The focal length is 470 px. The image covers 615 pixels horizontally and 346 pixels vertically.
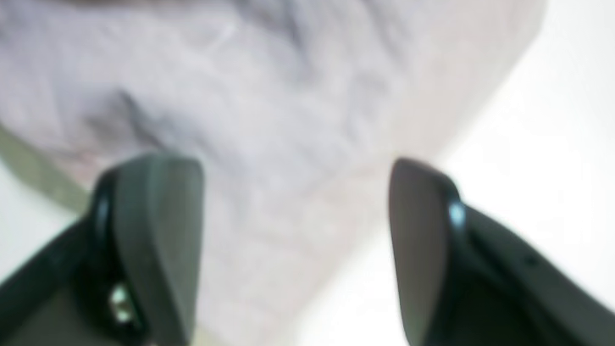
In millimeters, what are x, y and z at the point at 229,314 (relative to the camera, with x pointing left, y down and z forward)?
(25, 46, 147)

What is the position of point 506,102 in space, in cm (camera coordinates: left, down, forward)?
(-8.3, -2.9, 20.3)

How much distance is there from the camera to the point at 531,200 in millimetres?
206

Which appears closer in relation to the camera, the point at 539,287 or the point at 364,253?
the point at 539,287

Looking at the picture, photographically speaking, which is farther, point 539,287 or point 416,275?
point 416,275

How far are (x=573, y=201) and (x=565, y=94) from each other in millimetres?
47

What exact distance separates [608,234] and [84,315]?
22.3 cm

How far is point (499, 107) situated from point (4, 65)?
18.7cm

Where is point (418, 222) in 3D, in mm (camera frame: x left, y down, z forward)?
(-22, 10, 94)

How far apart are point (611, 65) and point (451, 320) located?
179 mm

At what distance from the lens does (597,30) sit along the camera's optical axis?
208mm

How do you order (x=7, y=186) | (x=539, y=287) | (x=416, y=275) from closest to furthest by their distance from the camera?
(x=539, y=287) < (x=416, y=275) < (x=7, y=186)

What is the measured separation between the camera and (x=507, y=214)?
0.20 m

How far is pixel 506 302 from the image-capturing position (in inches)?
2.80

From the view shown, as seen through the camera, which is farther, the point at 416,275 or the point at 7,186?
the point at 7,186

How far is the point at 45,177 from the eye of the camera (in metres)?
0.17

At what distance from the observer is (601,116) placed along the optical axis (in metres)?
0.21

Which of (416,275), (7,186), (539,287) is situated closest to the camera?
(539,287)

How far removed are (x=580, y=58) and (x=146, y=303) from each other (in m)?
0.20

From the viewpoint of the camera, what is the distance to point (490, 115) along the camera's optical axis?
201 millimetres

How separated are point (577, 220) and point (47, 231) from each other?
0.734ft

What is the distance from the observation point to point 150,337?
0.09 meters

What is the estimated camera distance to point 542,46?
20.4 cm
